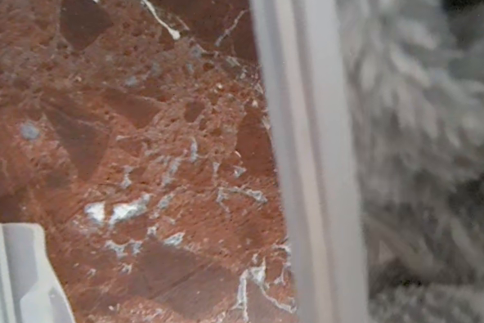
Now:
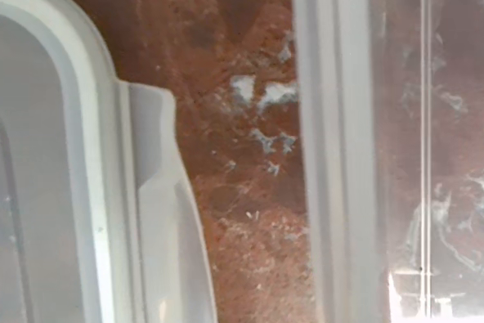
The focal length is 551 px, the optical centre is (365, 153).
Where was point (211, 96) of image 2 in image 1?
[70, 222]
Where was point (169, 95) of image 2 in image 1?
[37, 226]
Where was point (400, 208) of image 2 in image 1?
[228, 278]
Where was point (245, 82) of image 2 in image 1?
[97, 208]
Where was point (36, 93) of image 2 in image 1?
out of view
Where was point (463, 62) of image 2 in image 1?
[257, 167]
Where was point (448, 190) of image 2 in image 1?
[261, 258]
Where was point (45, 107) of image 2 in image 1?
out of view
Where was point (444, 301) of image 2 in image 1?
out of view
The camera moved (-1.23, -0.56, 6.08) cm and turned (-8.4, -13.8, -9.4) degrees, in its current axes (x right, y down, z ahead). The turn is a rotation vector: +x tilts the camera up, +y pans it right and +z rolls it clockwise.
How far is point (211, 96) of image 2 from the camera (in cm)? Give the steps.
In image 1: (70, 222)
Lens distortion: small
Corrected for the turn = (70, 222) rotated by (8.4, 13.8, 9.4) degrees = (224, 104)
Parallax in x = 224 - 211 = 13 px
Pixels from centre = 224 - 365 = -141 px
Depth = (focal length * move right - pixels from centre * move ahead) / parallax = (551 * (-1.23) - (-141) * 6.08) / 13 = (-677.73 - (-857.28)) / 13 = 179.55 / 13 = 13.8 cm
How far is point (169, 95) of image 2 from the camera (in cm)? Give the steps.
In image 1: (37, 226)
Lens distortion: small
Corrected for the turn = (37, 226) rotated by (8.4, 13.8, 9.4) degrees = (197, 103)
Parallax in x = 197 - 169 = 28 px
Pixels from centre = 197 - 365 = -168 px
Depth = (focal length * move right - pixels from centre * move ahead) / parallax = (551 * (-1.23) - (-168) * 6.08) / 28 = (-677.73 - (-1021.44)) / 28 = 343.71 / 28 = 12.3 cm
